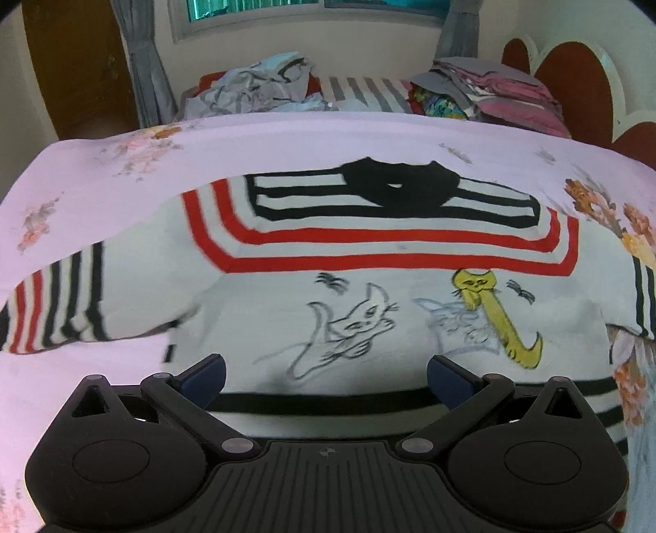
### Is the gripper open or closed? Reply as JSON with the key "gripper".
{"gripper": "open"}

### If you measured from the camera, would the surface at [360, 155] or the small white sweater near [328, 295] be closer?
The closer one is the small white sweater near [328, 295].

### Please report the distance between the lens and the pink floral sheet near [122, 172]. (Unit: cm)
About 40 cm.

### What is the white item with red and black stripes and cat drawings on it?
A long-sleeved sweater

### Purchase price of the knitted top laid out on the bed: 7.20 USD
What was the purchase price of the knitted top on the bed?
7.20 USD

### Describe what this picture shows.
A black gripper faces a bed with a pale pink floral sheet, where a striped white sweater with cat drawings is spread out, with piles of folded cloth, a window and curtains behind it.

